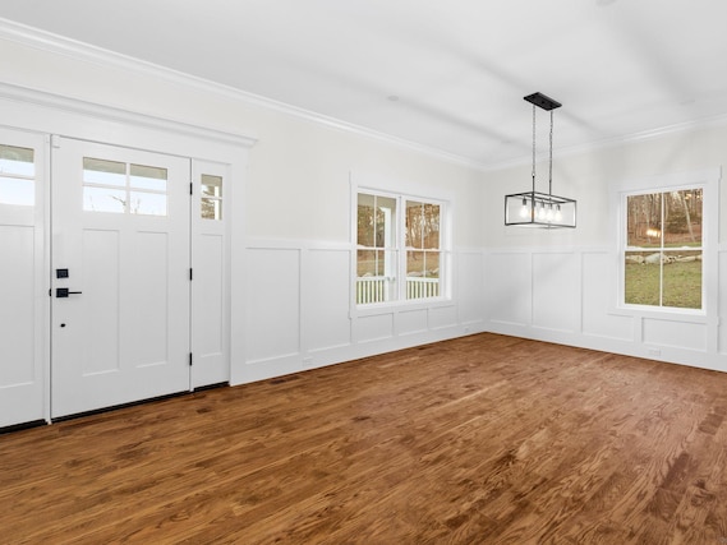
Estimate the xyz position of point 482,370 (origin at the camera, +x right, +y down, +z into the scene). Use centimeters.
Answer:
(134, 111, 442)

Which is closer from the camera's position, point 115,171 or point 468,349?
point 115,171

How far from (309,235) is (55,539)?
3.27 m

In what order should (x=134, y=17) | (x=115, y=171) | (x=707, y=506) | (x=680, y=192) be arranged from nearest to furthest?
(x=707, y=506) < (x=134, y=17) < (x=115, y=171) < (x=680, y=192)

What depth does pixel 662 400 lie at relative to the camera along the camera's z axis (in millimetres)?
3458

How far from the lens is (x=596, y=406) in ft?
10.9

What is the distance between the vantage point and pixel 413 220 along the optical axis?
5831 mm

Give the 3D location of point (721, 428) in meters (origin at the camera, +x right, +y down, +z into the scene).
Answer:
(2.67, 1.16, 2.86)

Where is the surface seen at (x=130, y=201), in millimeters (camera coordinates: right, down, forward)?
(-1970, -608, 3461)

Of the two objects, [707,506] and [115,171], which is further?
[115,171]

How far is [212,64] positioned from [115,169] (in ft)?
3.94

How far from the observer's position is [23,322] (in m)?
3.02

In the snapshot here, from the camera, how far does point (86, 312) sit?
325 centimetres

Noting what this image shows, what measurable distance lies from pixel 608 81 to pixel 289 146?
3.17 m

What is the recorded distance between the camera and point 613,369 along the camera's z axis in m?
4.44

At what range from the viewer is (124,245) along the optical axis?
3.41 meters

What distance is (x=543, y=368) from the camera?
14.8 feet

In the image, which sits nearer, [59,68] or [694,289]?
[59,68]

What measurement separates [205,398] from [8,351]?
1.43 m

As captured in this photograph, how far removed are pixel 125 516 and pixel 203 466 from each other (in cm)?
50

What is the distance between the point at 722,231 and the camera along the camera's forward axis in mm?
4359

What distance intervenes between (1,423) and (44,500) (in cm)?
126

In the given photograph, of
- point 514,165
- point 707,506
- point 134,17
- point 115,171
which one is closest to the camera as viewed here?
point 707,506
